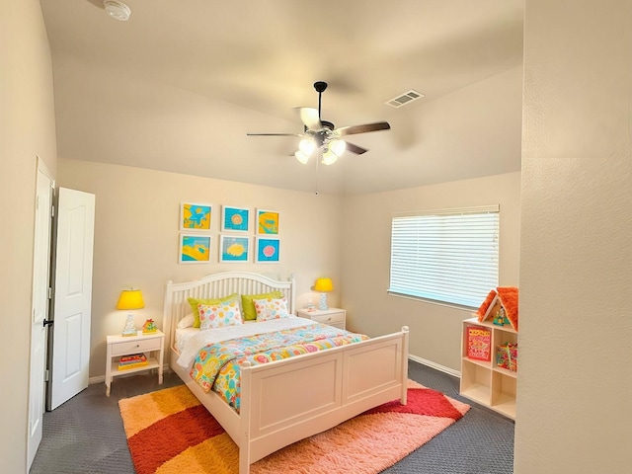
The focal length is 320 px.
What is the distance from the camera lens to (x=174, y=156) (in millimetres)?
3957

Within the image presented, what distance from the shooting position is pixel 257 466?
236cm

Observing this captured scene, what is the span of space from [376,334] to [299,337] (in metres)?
2.03

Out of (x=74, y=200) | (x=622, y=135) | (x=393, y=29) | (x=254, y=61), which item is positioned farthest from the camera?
(x=74, y=200)

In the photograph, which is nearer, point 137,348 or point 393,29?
point 393,29

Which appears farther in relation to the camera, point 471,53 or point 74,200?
point 74,200

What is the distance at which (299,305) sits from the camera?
5.34 metres

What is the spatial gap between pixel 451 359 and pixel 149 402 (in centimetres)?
348

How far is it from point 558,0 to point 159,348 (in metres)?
4.18

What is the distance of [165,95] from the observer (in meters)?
3.23

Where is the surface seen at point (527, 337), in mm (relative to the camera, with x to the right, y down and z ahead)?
(674, 319, 1031)

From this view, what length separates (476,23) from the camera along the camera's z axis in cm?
213

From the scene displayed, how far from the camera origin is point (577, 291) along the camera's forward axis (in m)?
0.92

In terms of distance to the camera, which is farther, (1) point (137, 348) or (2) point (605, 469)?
(1) point (137, 348)

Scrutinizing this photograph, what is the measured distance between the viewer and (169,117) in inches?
137

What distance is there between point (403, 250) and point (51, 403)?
173 inches

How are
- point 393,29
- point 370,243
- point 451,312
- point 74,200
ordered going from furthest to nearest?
point 370,243, point 451,312, point 74,200, point 393,29

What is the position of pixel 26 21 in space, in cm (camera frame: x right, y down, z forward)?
(-158, -118, 177)

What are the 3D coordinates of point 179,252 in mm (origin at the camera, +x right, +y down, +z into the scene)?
(-1778, 199, 4215)

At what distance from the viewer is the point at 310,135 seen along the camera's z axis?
292 cm

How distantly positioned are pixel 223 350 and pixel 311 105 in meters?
2.61

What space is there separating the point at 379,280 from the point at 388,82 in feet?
10.1

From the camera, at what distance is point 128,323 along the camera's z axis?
3.69 m
